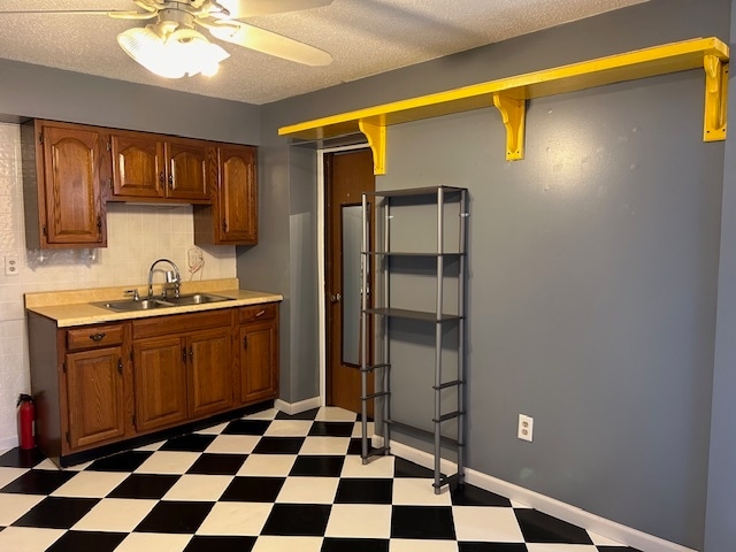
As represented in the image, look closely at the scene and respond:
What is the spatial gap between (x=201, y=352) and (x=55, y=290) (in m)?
0.98

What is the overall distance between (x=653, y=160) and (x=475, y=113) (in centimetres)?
92

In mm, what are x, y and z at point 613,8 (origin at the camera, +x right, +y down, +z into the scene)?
(1025, -1116, 2346)

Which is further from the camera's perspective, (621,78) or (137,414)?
(137,414)

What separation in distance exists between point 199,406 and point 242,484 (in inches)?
34.3

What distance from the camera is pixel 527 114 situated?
8.64ft

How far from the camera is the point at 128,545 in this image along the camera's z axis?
2389mm

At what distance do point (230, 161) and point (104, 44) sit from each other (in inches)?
52.1

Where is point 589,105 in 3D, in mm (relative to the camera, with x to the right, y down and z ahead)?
(956, -737, 2426)

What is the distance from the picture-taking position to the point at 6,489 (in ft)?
9.45

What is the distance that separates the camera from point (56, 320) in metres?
2.99

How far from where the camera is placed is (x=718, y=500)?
1993 mm

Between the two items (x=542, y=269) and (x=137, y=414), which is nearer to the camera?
(x=542, y=269)

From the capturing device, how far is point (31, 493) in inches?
112

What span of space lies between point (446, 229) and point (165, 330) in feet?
5.97

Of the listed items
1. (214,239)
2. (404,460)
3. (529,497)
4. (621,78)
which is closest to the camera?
(621,78)

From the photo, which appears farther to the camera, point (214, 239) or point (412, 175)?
point (214, 239)

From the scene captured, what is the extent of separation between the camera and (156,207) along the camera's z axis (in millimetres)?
3982

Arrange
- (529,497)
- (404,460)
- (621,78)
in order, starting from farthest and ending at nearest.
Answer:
(404,460)
(529,497)
(621,78)

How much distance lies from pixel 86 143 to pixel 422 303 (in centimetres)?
219

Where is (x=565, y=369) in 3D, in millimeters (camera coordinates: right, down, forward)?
(902, 429, 2570)

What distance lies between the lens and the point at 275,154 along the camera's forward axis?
13.3 ft

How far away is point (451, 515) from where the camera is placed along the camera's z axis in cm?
264
